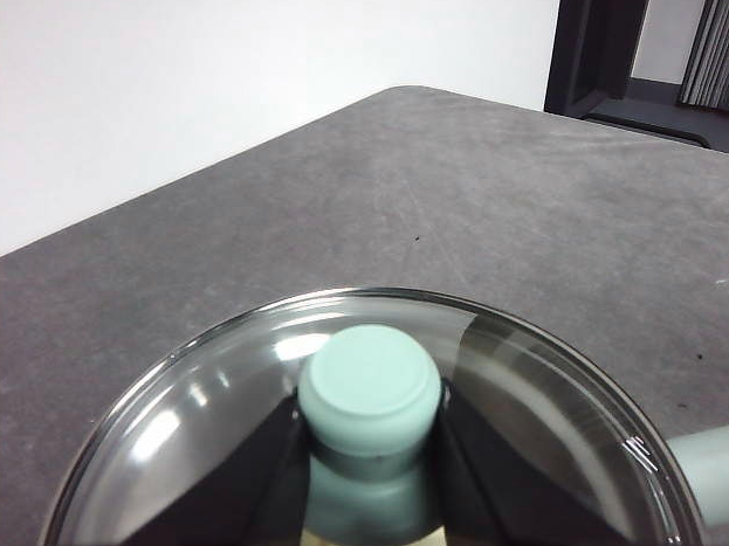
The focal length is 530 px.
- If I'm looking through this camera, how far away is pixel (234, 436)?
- 16.6 cm
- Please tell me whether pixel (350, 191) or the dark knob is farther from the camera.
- dark knob not found
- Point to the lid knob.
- (370, 388)
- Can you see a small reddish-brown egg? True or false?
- false
